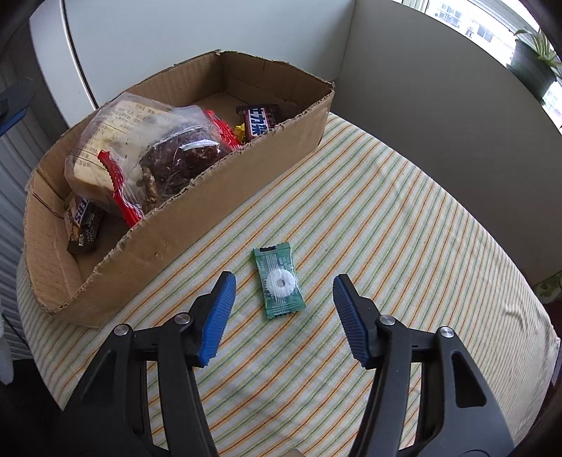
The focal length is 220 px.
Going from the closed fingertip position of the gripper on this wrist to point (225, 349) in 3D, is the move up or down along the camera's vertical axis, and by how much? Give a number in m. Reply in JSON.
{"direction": "down", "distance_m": 0.041}

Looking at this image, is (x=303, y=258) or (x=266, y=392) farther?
(x=303, y=258)

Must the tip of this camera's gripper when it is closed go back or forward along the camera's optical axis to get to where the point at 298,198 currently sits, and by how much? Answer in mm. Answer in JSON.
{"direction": "forward", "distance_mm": 39}

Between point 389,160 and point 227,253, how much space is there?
0.178m

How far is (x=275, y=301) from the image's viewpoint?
0.128 m

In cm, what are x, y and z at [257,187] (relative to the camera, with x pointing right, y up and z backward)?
(-1.8, 2.5, -15.9)

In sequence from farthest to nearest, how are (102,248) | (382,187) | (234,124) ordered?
(234,124)
(382,187)
(102,248)

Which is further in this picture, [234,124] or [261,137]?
[234,124]

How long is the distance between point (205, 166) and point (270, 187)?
0.232 ft

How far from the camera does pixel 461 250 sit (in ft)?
0.508

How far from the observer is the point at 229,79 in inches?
8.56

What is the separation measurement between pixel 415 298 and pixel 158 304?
18.4cm

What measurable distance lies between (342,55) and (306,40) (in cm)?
20.2

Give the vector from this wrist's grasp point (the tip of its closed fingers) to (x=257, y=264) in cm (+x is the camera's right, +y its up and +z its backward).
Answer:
(-1.7, 0.9, -0.9)

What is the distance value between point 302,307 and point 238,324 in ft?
0.135

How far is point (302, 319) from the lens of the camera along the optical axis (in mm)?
126

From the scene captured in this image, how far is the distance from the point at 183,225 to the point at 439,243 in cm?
20.2

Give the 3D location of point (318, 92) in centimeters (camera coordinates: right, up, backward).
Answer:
(3.1, 11.1, -16.0)

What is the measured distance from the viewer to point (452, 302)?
132 mm

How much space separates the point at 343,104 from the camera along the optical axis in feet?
2.008

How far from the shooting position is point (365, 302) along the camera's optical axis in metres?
0.081

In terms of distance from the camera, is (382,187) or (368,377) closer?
(368,377)

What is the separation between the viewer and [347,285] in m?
0.094

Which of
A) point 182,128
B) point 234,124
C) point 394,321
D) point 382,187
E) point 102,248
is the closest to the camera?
point 394,321

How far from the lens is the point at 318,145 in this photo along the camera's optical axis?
0.199 m

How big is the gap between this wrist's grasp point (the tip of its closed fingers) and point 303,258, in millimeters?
25

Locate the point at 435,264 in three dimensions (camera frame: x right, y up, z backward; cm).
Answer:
(13.0, -3.6, -14.8)
